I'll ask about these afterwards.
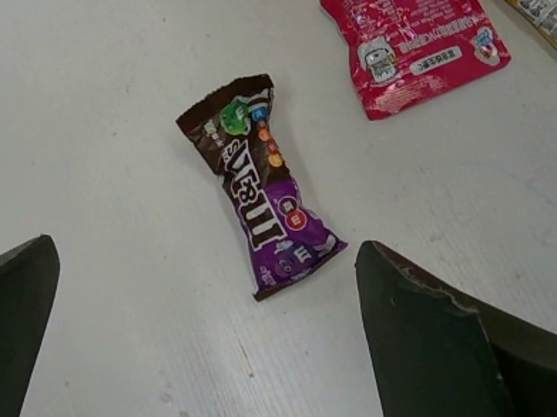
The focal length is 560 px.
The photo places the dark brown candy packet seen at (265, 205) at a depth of 31.5 centimeters.
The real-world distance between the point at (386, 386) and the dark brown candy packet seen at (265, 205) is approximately 19.4 centimeters.
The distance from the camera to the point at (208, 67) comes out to 37.4 centimeters.
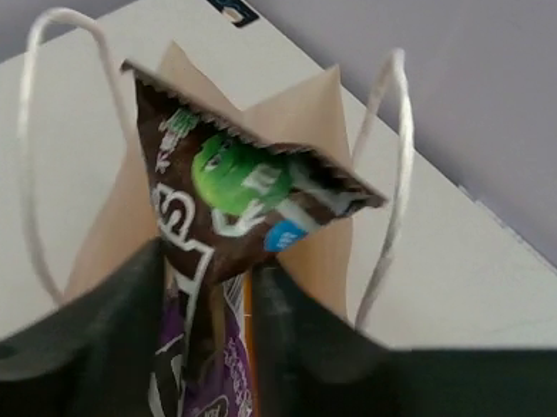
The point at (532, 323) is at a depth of 50.4 centimeters.
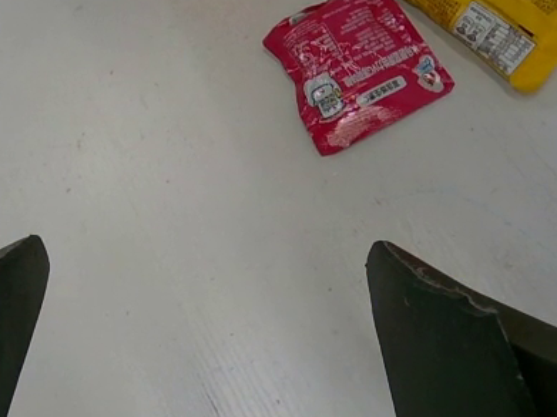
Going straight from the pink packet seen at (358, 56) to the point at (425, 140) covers 6.5 centimeters.
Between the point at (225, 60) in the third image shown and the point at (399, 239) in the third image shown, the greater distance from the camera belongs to the point at (225, 60) in the third image shown.
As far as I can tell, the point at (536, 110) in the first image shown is 32.9 centimeters from the camera.
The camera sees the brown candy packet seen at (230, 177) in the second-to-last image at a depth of 12.1 centimeters.
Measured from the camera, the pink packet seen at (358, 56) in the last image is 34.1 centimeters away.
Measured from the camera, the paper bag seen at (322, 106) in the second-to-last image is 26.8 centimeters away.
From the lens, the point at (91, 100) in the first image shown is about 38.7 centimeters away.
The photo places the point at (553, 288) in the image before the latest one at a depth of 52.5 centimeters.
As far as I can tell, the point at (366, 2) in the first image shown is 34.3 centimeters from the camera.
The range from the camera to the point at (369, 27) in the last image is 34.3 centimeters.
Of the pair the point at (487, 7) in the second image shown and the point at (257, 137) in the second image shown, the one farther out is the point at (487, 7) in the second image shown.
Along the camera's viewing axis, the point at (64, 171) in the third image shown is 37.3 centimeters out.
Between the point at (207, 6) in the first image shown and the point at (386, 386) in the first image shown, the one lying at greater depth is the point at (207, 6) in the first image shown.
